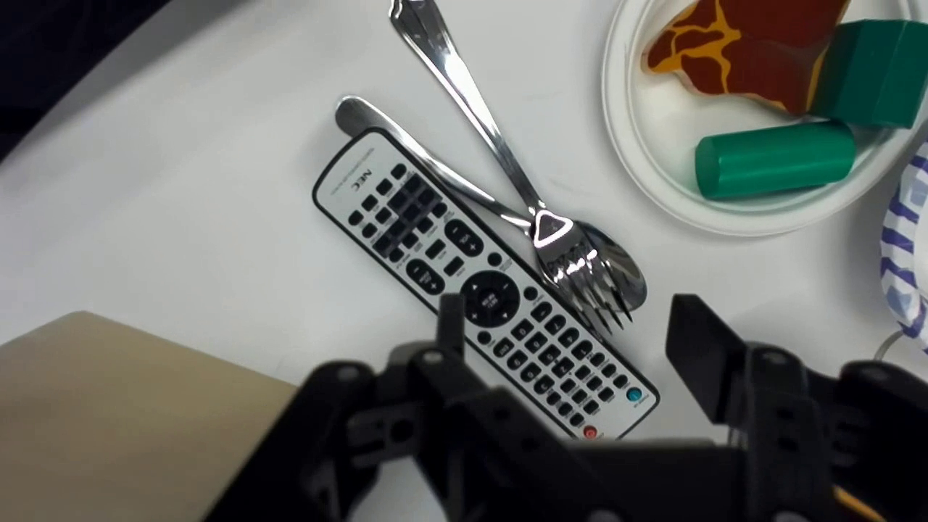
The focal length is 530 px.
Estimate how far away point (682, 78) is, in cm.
25.3
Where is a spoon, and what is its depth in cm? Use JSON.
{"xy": [359, 117], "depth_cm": 25.8}
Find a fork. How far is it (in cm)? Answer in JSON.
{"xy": [575, 270], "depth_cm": 26.6}
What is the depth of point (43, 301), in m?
0.285
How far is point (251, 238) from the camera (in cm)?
27.5
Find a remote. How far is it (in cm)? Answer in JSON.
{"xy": [404, 218], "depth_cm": 24.3}
